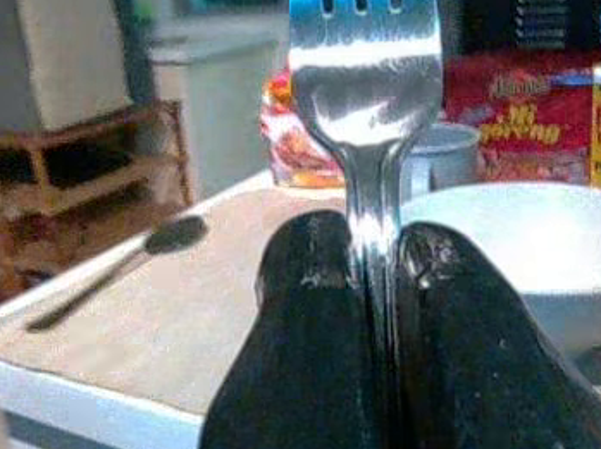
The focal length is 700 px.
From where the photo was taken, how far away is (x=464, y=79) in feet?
1.901

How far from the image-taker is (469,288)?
0.076m

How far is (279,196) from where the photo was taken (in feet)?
2.150

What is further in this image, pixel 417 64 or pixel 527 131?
pixel 527 131

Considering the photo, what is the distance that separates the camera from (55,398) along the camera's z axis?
37.5cm

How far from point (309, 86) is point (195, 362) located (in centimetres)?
29.2

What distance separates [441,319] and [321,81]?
0.053 meters

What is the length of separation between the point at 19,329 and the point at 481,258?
1.339ft

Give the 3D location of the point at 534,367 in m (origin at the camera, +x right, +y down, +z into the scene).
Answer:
(0.022, 0.013, 0.064)

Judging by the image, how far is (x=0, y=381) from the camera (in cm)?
39.5

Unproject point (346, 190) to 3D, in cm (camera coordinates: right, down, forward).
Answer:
(0.7, -0.5, 10.6)

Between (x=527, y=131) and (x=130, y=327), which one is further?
(x=527, y=131)

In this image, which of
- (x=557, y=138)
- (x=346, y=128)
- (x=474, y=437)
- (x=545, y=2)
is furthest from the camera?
(x=545, y=2)

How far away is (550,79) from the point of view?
541 millimetres

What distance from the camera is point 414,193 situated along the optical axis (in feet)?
1.561

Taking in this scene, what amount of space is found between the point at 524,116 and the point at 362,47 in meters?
0.480

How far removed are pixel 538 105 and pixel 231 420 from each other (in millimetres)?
536

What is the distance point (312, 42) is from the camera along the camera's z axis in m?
0.113

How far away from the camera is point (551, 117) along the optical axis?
546 millimetres

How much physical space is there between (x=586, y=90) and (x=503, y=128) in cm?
7.0

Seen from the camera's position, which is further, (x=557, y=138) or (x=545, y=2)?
(x=545, y=2)

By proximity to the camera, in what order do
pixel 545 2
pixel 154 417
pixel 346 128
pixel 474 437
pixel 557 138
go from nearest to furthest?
pixel 474 437, pixel 346 128, pixel 154 417, pixel 557 138, pixel 545 2

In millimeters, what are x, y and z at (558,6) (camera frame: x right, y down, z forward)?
(271, -229, 712)
